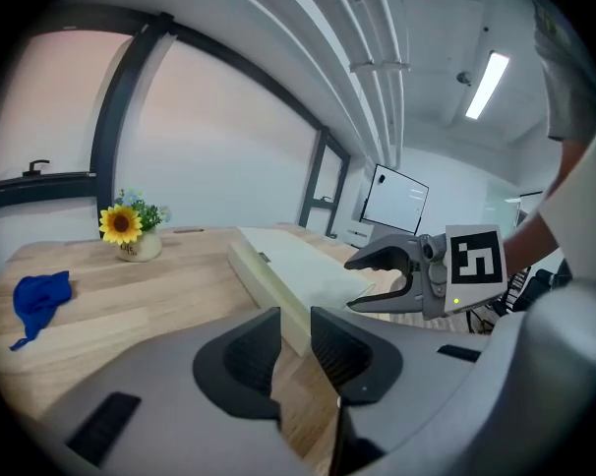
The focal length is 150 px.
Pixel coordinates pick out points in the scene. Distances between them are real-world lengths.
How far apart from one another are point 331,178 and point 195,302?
216.6 cm

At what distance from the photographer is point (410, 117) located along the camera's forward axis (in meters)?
2.096

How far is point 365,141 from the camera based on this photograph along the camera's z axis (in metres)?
1.799

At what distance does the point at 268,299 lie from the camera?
0.239 metres

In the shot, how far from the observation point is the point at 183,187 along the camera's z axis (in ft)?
2.266

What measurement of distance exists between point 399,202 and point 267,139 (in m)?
2.234

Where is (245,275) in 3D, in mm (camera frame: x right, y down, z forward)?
(-115, 83, 306)

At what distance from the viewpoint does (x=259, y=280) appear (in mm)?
262

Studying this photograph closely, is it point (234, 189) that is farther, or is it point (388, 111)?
point (388, 111)

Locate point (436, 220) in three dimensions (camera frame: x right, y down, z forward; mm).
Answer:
(2750, -338, 2271)

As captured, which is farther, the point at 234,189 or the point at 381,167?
the point at 381,167

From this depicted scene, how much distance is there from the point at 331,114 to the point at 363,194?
154.5cm

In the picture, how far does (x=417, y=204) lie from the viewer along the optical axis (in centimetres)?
213.0

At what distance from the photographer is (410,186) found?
2038 mm

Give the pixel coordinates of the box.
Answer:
[283, 272]

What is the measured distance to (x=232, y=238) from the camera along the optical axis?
0.560 m

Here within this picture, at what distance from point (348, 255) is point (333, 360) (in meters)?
0.648

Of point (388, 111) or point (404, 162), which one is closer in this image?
point (388, 111)
